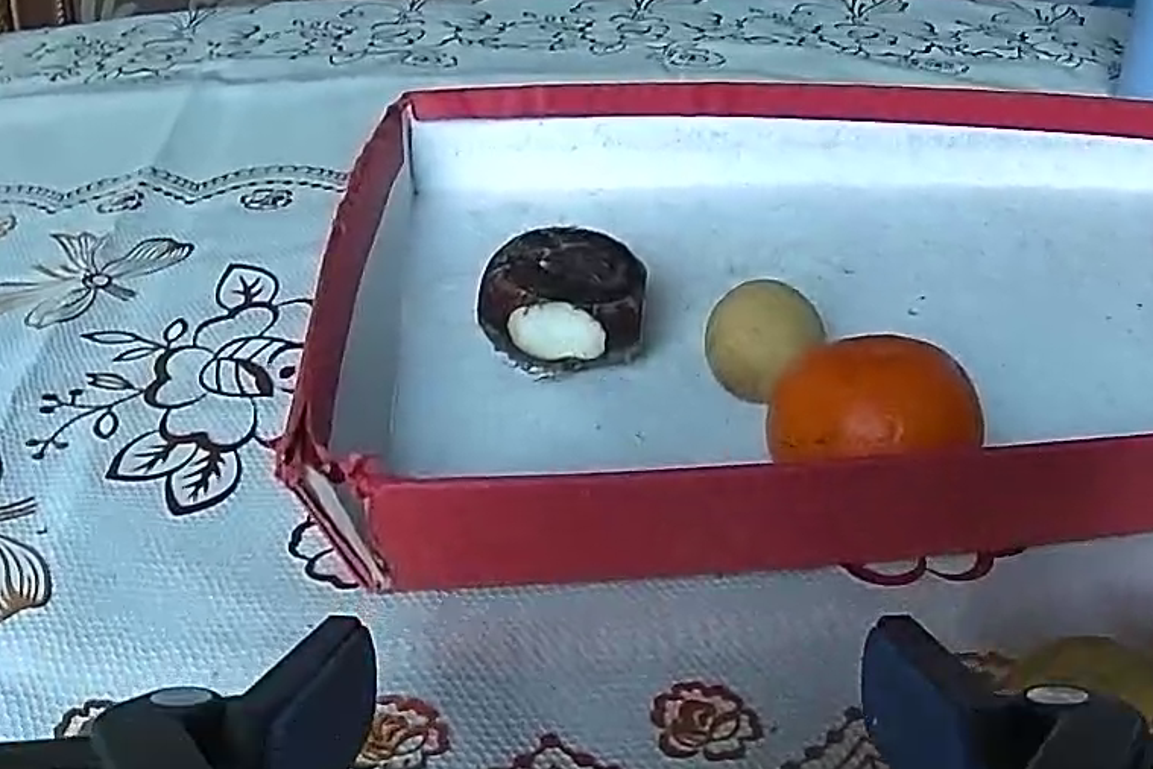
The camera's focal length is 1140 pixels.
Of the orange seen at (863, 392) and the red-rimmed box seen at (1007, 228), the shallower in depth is the orange.
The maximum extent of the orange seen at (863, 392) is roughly 41 millimeters.
